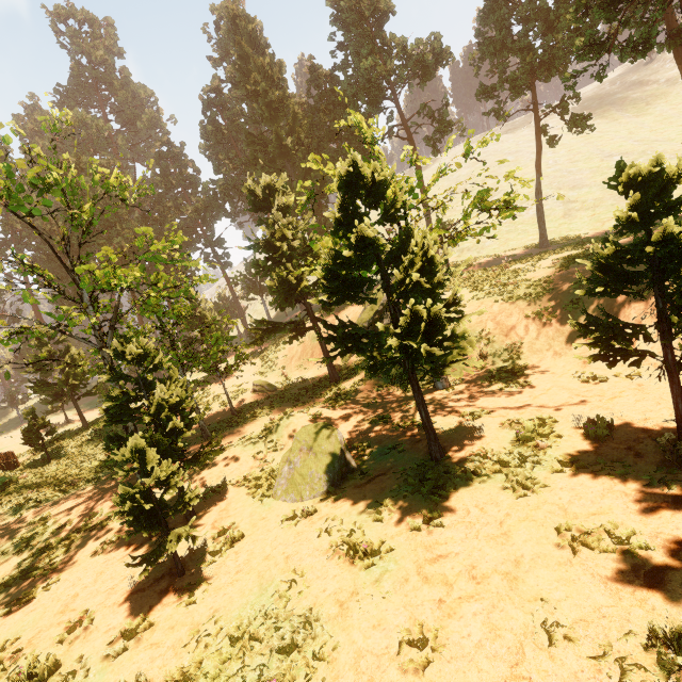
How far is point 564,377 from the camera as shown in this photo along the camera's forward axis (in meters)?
13.2

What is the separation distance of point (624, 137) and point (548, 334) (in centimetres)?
5967

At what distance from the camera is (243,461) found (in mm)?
13820

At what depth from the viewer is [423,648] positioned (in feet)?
16.6

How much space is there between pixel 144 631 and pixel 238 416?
1411 centimetres

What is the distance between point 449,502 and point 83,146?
228 feet

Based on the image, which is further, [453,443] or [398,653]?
[453,443]

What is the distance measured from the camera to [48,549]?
1175 cm

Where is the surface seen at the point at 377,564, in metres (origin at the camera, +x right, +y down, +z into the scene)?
(0.75, 4.53, 6.92)

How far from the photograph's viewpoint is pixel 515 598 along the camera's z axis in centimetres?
537

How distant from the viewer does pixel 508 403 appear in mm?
12281

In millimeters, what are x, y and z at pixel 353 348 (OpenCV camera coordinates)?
(336, 219, 9352)

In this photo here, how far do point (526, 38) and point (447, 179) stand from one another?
48478 millimetres

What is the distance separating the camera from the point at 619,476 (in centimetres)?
717

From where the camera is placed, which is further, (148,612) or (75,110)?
(75,110)

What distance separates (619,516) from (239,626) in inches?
289

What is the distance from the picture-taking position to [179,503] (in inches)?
328

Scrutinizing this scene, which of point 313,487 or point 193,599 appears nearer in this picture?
point 193,599

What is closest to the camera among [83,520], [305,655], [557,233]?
[305,655]

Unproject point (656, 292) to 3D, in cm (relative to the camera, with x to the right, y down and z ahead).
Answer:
(659, -101, 712)

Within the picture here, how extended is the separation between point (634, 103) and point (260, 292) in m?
83.5

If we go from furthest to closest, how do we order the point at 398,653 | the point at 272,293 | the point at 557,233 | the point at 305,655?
the point at 557,233 > the point at 272,293 > the point at 305,655 > the point at 398,653

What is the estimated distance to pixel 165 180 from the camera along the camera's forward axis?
4641 cm
